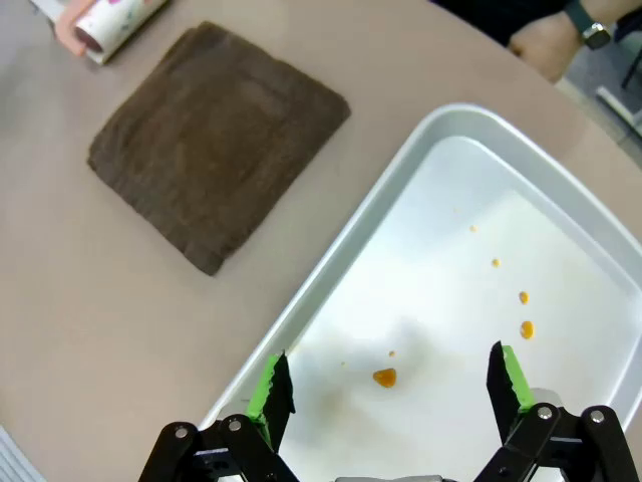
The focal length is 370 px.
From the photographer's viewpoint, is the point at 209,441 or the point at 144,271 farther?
the point at 144,271

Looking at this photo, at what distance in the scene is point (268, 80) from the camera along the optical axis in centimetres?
26.2

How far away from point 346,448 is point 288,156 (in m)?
0.208

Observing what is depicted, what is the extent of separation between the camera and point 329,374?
23.6 centimetres

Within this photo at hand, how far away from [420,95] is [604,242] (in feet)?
0.654

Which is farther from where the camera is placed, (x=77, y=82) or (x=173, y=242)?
(x=77, y=82)

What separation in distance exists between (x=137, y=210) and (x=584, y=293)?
1.163 ft

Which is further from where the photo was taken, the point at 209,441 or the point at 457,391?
the point at 457,391

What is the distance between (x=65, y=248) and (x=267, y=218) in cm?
17.5

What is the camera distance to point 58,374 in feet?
0.786

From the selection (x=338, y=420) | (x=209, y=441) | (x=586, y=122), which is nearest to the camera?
(x=209, y=441)

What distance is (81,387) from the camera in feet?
0.780

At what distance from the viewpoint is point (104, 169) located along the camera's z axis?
10.04 inches

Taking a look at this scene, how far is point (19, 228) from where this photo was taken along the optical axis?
0.261 m

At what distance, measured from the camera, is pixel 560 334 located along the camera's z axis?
23.5 centimetres

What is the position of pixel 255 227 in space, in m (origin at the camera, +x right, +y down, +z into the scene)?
(-0.042, -0.017, 0.250)

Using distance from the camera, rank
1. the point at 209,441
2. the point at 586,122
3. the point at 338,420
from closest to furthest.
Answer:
the point at 209,441 < the point at 338,420 < the point at 586,122

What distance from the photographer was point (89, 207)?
0.261m

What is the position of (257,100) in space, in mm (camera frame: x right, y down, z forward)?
(-44, -114, 261)

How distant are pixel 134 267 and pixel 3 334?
0.169 m

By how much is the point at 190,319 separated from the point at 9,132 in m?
0.302

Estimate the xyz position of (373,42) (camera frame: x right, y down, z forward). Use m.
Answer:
(0.050, -0.180, 0.279)

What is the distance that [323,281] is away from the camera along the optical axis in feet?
0.755
